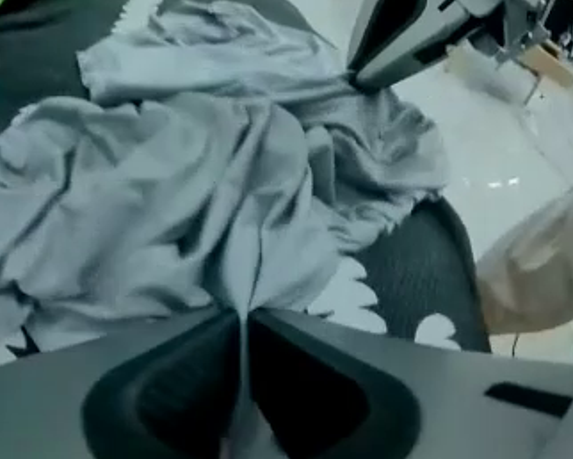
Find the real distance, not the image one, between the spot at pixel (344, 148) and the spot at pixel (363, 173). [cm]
It comes to 2.2 cm.

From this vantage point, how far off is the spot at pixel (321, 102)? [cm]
20.1 cm or so.

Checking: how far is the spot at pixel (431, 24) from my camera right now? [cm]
Close to 15.7 cm.

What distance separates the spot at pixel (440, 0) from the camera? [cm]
About 14.8 cm from the camera.

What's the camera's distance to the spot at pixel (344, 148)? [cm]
Roughly 18.3 cm.

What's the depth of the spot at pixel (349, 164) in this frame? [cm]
18.2 cm.

